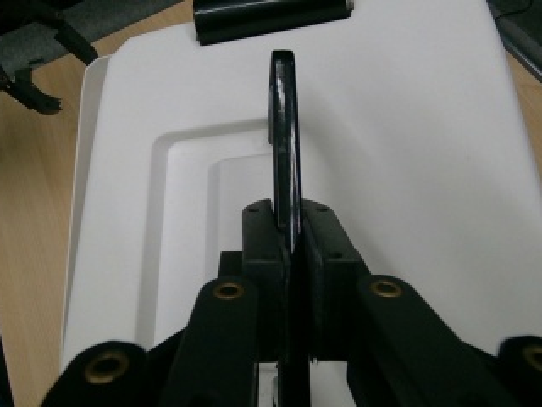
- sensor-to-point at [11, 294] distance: 35.4 cm
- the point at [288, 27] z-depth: 21.5 cm
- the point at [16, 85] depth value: 29.3 cm
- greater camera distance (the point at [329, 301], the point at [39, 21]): the point at [39, 21]
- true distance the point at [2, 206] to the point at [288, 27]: 37.0 cm
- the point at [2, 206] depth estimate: 39.1 cm
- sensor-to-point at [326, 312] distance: 7.6 cm
